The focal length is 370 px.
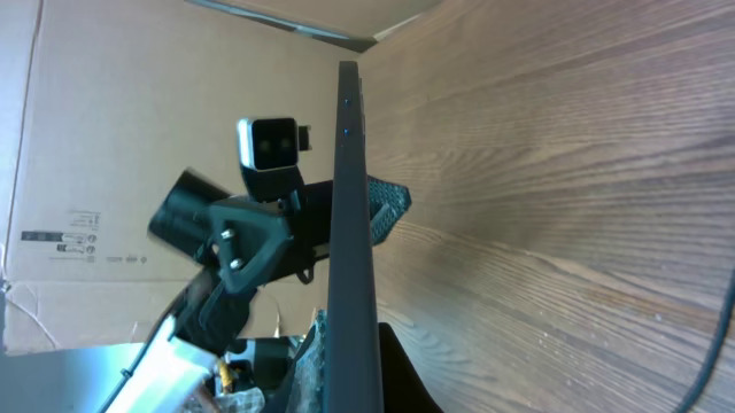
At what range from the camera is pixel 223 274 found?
10.03 inches

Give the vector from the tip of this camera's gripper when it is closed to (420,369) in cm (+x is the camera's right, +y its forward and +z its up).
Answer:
(9.2, 50.2, -23.1)

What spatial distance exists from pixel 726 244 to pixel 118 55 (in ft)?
3.625

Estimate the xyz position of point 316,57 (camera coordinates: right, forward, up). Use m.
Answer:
(-0.133, 1.040, 0.410)

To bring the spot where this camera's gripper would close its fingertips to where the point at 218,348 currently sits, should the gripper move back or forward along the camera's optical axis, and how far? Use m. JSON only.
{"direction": "forward", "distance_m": 0.247}

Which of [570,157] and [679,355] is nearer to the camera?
[679,355]

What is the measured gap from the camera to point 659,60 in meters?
0.320

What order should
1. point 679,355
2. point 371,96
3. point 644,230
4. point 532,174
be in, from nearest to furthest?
point 679,355 < point 644,230 < point 532,174 < point 371,96

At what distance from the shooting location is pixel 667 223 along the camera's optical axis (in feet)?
0.998

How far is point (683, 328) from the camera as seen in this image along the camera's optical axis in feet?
0.949

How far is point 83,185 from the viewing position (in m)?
0.855

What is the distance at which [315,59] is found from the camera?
1039 mm

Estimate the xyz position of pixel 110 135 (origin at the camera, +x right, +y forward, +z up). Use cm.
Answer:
(-59.7, 87.3, 16.2)

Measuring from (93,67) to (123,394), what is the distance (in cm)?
81.6

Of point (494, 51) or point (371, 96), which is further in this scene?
point (371, 96)

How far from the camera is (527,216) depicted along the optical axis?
0.431 metres

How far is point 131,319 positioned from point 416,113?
2.739ft

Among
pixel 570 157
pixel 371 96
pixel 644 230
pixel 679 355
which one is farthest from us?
pixel 371 96

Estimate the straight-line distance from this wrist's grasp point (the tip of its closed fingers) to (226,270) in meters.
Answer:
0.182

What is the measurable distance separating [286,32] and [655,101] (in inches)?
35.79

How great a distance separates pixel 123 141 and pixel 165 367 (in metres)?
0.740

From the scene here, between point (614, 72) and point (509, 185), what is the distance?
0.160m

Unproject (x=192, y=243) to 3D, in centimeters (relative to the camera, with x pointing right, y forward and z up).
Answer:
(-15.3, 33.2, -3.5)

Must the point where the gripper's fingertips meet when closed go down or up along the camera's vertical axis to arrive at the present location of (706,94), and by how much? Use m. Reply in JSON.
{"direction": "up", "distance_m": 0.121}

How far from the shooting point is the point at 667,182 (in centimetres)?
30.6

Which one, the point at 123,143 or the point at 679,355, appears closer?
the point at 679,355

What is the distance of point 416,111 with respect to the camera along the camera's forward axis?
67.0cm
